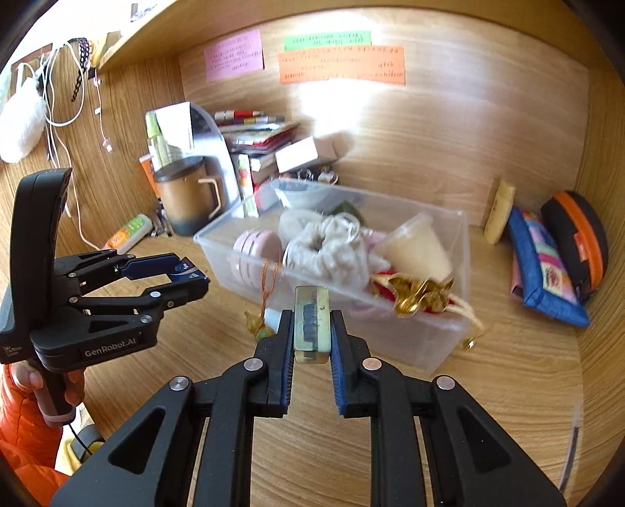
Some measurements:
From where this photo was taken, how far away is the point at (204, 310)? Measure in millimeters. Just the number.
251
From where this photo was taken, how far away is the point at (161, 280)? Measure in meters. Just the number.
0.292
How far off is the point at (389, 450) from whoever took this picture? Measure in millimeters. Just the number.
41
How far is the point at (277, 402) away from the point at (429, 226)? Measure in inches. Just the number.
7.9
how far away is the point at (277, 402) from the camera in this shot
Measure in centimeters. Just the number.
6.3
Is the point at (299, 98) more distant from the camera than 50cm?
nope
